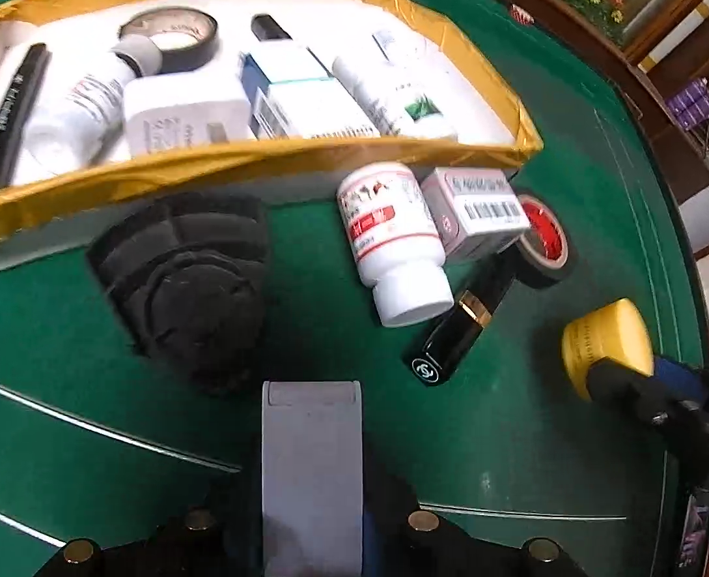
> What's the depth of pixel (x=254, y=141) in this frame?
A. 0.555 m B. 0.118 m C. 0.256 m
B. 0.118 m
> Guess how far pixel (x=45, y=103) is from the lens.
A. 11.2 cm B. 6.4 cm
A. 11.2 cm
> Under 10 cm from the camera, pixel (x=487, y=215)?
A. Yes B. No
B. No
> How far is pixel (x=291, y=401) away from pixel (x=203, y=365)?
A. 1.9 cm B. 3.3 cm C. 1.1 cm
B. 3.3 cm
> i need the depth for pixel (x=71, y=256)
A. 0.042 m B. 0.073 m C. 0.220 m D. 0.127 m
D. 0.127 m
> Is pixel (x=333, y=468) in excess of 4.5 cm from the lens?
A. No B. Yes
B. Yes
